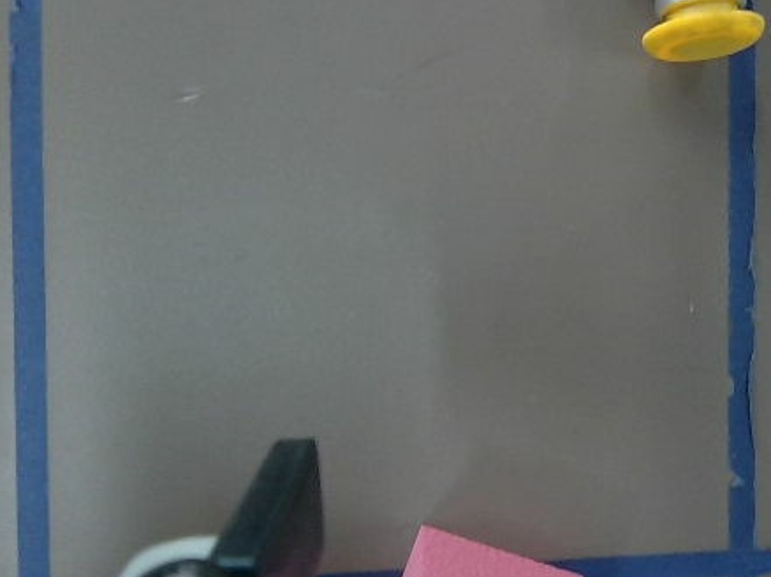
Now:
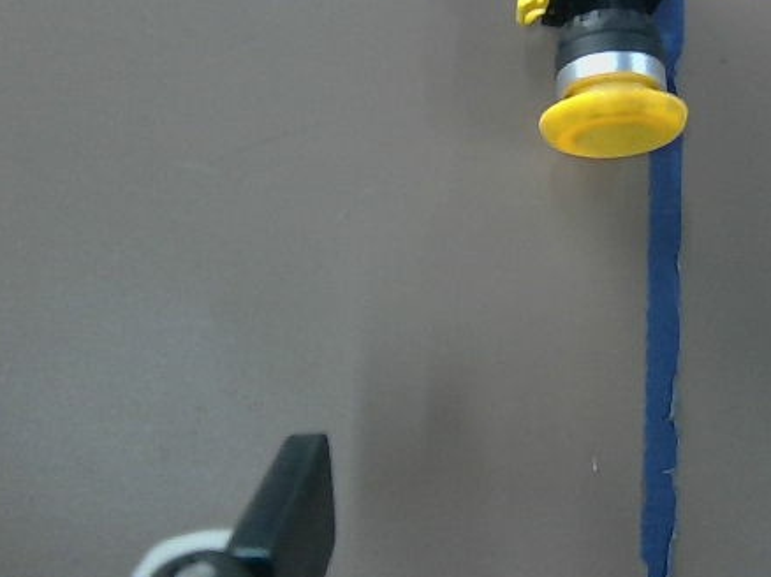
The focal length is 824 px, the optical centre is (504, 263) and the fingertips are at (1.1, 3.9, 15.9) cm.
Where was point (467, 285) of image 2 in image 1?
[584, 176]
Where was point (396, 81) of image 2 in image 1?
[520, 6]
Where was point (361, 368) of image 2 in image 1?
[504, 252]
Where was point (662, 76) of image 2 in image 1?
out of view
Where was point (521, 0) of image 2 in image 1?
out of view
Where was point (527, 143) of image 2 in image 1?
[628, 51]
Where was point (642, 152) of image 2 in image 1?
[724, 55]
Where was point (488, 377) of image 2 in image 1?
[603, 250]
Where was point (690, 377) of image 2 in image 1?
[764, 238]
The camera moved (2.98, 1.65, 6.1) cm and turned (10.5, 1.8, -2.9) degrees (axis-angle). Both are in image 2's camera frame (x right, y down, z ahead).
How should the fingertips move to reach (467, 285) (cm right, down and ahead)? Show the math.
Same point in image 1: (584, 176)
Lens distortion: small
With the camera's turn undone = (584, 176) rotated by (-10.5, -1.8, 2.9) degrees = (558, 331)
Shift in x = 558 − 467 = 91 px
Pixels from centre = 558 − 504 = 54 px
Depth = (focal length × move right − pixels from centre × move ahead) / shift = (824 × 2.98 − 54 × 6.1) / 91 = (2455.52 − 329.4) / 91 = 2126.12 / 91 = 23.4 cm
Right of the camera = (x − centre x) × depth / focal length = (467 − 504) × 23.4 / 824 = -1.1 cm
Down from the camera = (y − centre y) × depth / focal length = (285 − 263) × 23.4 / 824 = 0.6 cm
From the fingertips = (right, down, depth) − fingertips = (-1.1, 0.6, 23.4) − (1.1, 3.9, 15.9) = (-2.2, -3.3, 7.5) cm
Between the fingers? no
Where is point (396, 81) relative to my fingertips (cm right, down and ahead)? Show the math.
Same point in image 1: (520, 6)
Lens distortion: small
With the camera's turn undone = (520, 6) rotated by (-10.5, -1.8, 2.9) degrees = (503, 165)
Shift in x = 503 − 396 = 107 px
Pixels from centre = 503 − 504 = -1 px
Depth = (focal length × move right − pixels from centre × move ahead) / shift = (824 × 2.98 − (-1) × 6.1) / 107 = (2455.52 − (-6.1)) / 107 = 2461.62 / 107 = 23.0 cm
Right of the camera = (x − centre x) × depth / focal length = (396 − 504) × 23.0 / 824 = -3.0 cm
Down from the camera = (y − centre y) × depth / focal length = (81 − 263) × 23.0 / 824 = -5.1 cm
From the fingertips = (right, down, depth) − fingertips = (-3.0, -5.1, 23.0) − (1.1, 3.9, 15.9) = (-4.1, -9.0, 7.1) cm
Between the fingers? no
